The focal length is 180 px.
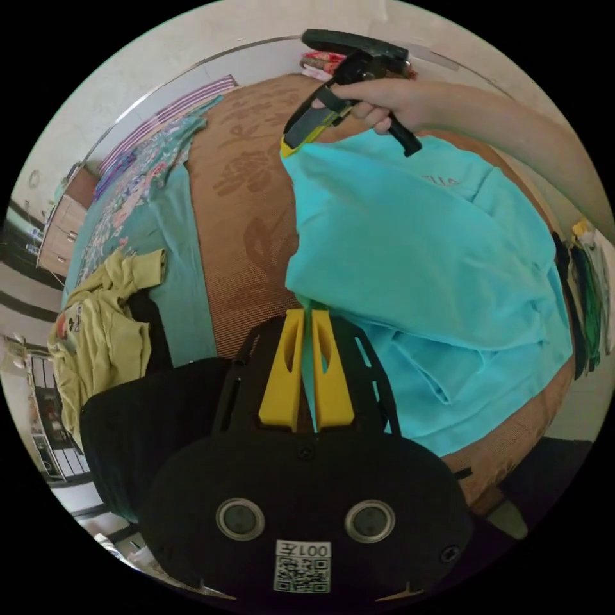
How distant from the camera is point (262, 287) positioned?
219 millimetres

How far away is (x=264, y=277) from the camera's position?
223 mm

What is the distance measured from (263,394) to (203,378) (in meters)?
0.101

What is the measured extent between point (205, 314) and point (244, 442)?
21.4 cm

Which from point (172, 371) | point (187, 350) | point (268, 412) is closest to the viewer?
point (268, 412)

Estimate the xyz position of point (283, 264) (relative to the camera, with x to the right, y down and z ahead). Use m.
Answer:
(-0.035, -0.063, 0.224)

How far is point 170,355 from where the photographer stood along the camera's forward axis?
8.41 inches

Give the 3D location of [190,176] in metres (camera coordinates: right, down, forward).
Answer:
(-0.281, -0.322, 0.291)

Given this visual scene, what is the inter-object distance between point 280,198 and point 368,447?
1.021ft

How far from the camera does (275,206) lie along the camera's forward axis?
24.8cm

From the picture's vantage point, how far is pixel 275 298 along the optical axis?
21.5 cm

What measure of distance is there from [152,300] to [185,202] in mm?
206

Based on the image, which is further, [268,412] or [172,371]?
[172,371]

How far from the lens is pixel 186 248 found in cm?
24.5

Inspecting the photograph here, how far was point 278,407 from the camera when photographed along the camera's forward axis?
6.5 cm

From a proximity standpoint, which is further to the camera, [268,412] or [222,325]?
[222,325]

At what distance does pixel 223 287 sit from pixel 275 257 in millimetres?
81

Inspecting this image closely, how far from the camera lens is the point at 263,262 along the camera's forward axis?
0.746ft

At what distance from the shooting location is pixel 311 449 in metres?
0.047

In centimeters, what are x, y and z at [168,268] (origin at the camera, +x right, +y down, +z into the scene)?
(-24.1, -7.8, 24.2)

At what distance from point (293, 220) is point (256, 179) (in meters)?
0.136

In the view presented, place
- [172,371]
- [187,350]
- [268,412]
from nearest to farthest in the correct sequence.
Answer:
[268,412]
[172,371]
[187,350]

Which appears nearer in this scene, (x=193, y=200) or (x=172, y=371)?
(x=172, y=371)
